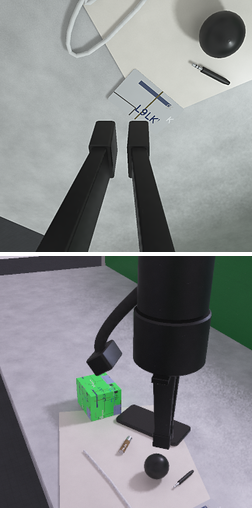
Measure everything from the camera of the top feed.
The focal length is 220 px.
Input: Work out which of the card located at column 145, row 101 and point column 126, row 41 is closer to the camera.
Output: point column 126, row 41
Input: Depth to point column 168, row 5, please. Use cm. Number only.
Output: 21.3
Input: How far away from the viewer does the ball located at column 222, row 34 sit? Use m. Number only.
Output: 0.188
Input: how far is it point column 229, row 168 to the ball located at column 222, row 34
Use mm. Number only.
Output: 233
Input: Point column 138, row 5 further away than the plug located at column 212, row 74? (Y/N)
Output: N
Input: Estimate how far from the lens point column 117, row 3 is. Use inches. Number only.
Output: 8.4
